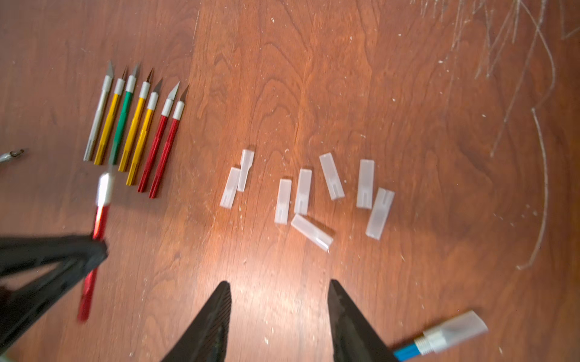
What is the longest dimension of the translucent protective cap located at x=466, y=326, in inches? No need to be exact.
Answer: 2 inches
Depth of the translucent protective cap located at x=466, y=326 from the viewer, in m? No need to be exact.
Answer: 0.16 meters
